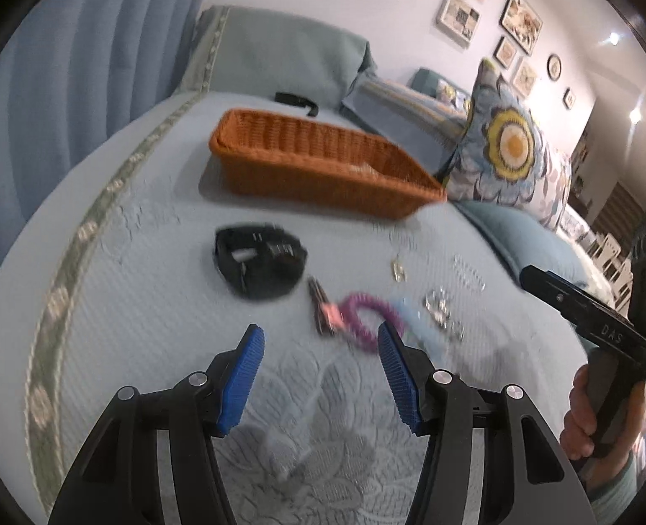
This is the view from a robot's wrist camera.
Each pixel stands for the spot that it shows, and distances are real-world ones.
**need distance point (305,478) to point (496,303)**
Best guess: 30.7 cm.

**Checking: how far is point (305,478) from my camera right now?**
That's 10.5 cm.

**More than 40 cm between the camera and point (358,244)? Answer yes or no.**
No.

**How far away from the viewer does point (419,262) sit?**
I'd say 28.0 cm.

**Tell me the distance from the camera to point (327,320).**
The depth is 17.3 cm.

**how about point (248,176), is it farther than 9.6 cm from the camera
Answer yes or no.**
Yes.

**I want to know how far point (496,303) is from the camera.**
It's about 28.4 cm away.

**I'm wondering how far point (419,262) is from point (248,176).**
20.7 cm

